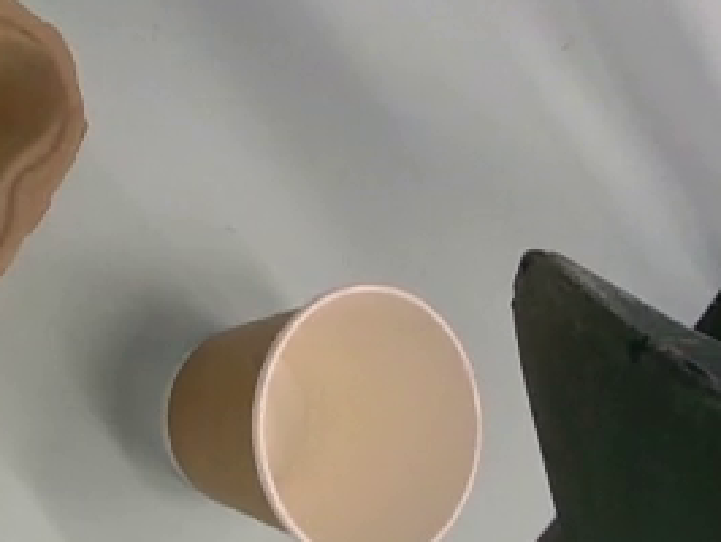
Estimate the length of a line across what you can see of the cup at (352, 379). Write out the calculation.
Physical span: about 8.5 cm
Opposite edges: (274, 525), (400, 291)
Apparent span = sqrt((400 - 274)^2 + (525 - 291)^2) = 266 px
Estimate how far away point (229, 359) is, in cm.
35.3
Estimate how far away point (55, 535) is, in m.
0.37
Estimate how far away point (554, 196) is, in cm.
52.2
